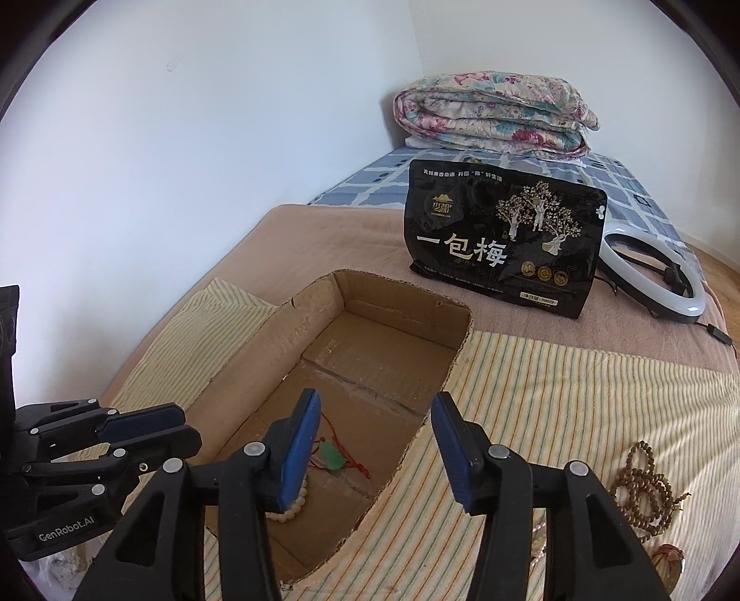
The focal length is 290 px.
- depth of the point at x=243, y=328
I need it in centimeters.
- 35.8cm
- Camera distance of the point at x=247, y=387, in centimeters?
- 25.7cm
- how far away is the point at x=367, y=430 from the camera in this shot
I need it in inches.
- 9.2in
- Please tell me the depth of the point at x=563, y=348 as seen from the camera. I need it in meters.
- 0.249m
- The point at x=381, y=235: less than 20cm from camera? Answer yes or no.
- no
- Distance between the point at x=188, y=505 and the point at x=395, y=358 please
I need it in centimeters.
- 24.0cm
